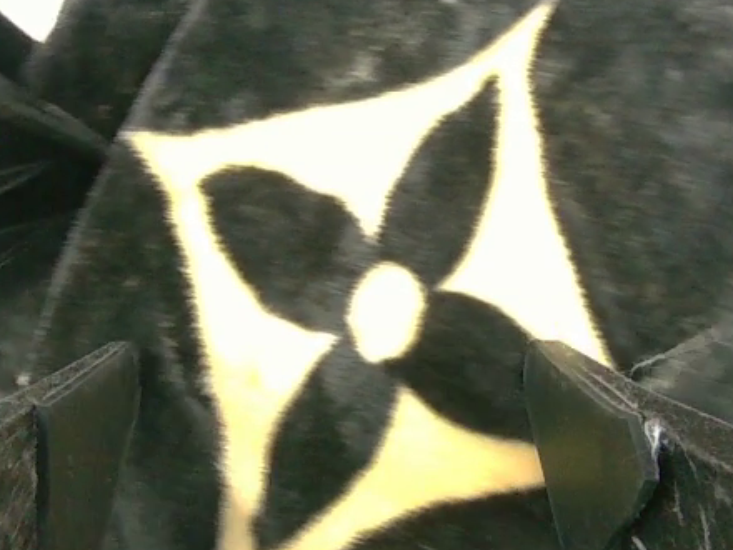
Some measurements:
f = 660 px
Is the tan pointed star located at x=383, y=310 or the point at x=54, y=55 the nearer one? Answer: The tan pointed star located at x=383, y=310
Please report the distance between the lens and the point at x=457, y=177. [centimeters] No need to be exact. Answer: Approx. 17cm
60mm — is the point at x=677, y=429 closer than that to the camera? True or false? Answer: False
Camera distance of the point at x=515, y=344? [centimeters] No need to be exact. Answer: Approx. 16cm
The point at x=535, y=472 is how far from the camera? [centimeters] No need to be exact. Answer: Approx. 15cm
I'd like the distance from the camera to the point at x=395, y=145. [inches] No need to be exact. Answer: Approx. 7in
